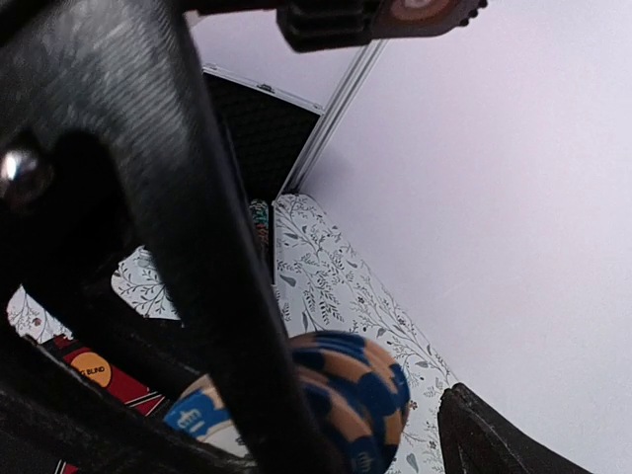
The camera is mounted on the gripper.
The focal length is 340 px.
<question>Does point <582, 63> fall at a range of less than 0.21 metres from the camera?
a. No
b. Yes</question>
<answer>a. No</answer>
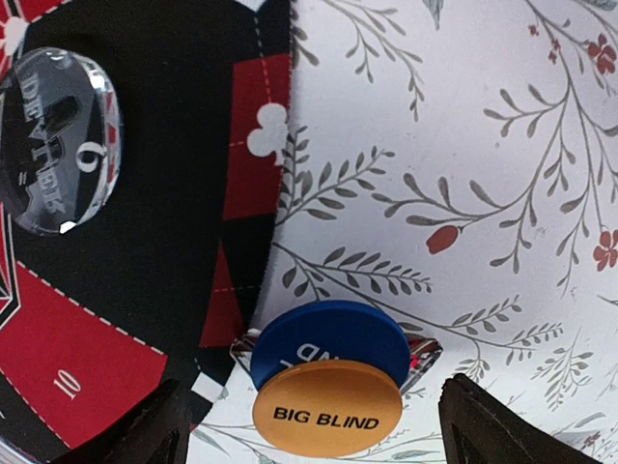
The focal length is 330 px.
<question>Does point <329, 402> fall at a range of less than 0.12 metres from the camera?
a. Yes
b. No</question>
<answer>a. Yes</answer>
